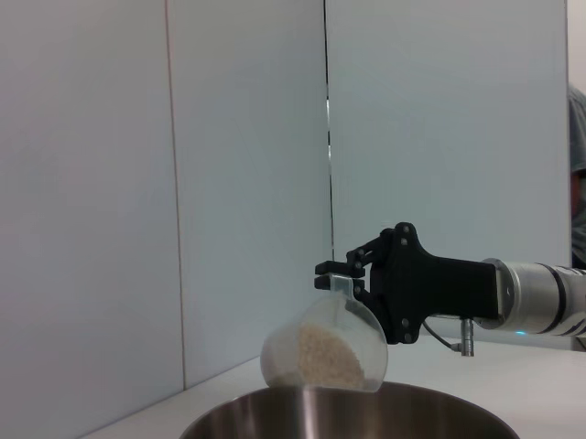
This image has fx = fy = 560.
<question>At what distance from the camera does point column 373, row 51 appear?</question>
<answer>100.3 centimetres</answer>
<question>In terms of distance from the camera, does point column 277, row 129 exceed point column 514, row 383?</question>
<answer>Yes</answer>
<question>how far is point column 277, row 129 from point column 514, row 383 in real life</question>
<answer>51.1 centimetres</answer>
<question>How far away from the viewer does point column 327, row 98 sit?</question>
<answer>105.9 centimetres</answer>
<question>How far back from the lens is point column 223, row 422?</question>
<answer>41.0 centimetres</answer>
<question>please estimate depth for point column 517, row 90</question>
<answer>87.0 centimetres</answer>
